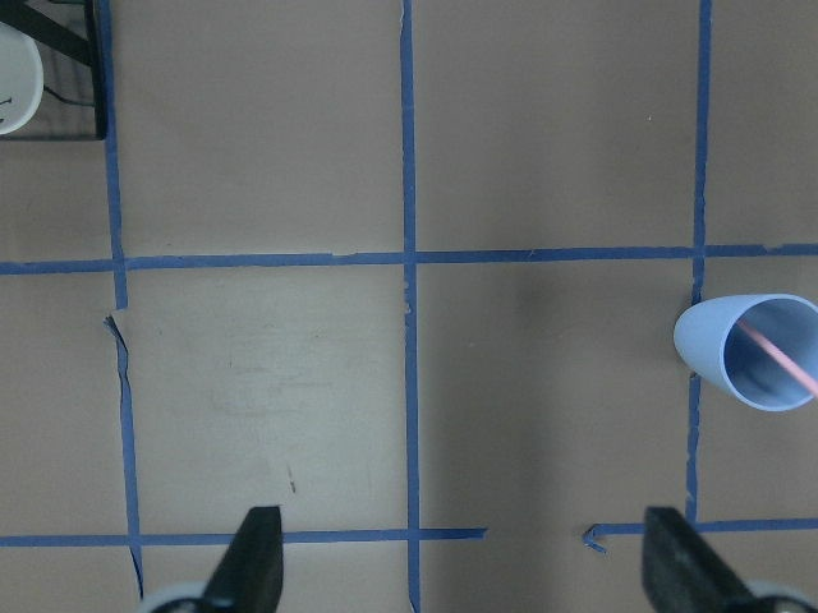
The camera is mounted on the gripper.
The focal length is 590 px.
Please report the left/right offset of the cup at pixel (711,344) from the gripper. Right by 20.3 centimeters
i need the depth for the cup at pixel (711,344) ~42.7 centimeters
